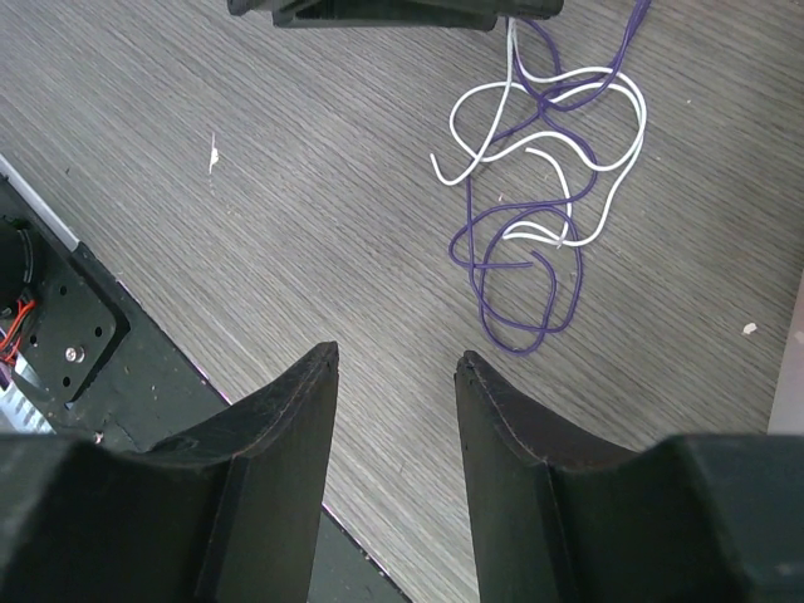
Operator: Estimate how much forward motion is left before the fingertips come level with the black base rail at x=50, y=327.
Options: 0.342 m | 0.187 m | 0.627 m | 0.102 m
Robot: 0.102 m
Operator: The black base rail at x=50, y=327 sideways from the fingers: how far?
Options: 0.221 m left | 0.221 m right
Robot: 0.221 m left
